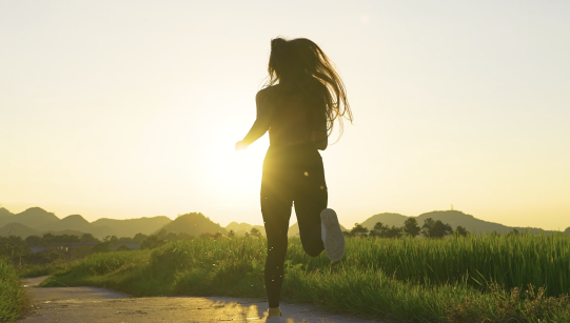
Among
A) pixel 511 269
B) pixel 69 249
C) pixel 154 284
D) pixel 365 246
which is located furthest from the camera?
pixel 69 249

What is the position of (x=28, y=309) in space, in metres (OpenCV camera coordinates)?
(-2.87, 1.66, 6.00)

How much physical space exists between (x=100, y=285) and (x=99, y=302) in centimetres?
807

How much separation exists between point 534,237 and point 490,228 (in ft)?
4.03

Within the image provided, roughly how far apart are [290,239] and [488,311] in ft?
29.6

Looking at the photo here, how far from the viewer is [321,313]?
5.29 m

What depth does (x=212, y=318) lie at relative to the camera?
16.6 ft

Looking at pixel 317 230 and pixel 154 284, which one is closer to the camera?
pixel 317 230

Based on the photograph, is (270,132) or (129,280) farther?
(129,280)

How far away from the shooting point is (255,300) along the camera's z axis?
6.79m

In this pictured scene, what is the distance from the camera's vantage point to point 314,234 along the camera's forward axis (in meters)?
4.17

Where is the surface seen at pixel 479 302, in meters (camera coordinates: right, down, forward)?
(1.45, 1.05, 3.92)

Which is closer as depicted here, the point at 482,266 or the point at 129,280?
the point at 482,266

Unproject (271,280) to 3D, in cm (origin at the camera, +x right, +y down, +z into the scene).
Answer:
(-11, 94, 421)

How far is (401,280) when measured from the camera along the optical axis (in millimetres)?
6596

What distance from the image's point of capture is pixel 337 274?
21.1 feet

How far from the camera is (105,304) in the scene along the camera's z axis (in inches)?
264

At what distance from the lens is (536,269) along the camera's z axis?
5.40 meters

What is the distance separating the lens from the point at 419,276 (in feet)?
22.4

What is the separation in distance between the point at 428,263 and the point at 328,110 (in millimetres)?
3649

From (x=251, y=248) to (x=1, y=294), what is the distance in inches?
194

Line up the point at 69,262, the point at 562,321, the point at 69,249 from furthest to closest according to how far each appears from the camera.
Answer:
the point at 69,249, the point at 69,262, the point at 562,321

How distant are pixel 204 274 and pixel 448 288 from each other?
207 inches
